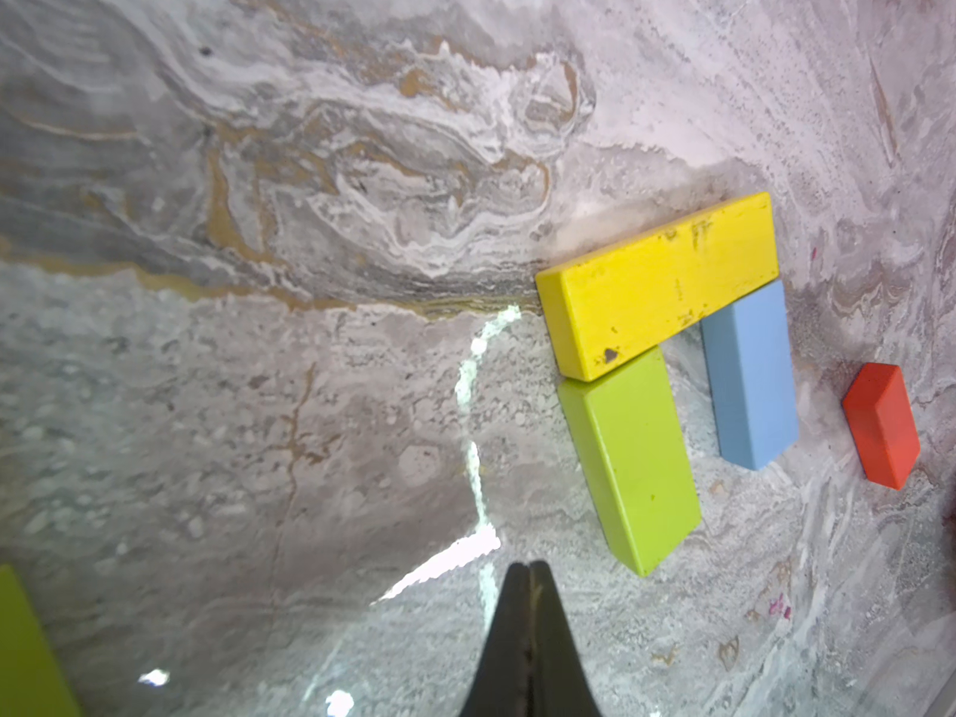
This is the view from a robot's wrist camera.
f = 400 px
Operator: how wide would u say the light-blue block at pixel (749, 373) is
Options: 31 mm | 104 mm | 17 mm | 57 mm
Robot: 31 mm
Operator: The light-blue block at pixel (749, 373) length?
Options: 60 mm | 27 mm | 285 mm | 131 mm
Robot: 60 mm
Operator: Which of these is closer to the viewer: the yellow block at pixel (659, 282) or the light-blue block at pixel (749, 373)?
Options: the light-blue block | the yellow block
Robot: the yellow block
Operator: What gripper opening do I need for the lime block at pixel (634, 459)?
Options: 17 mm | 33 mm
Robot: 33 mm
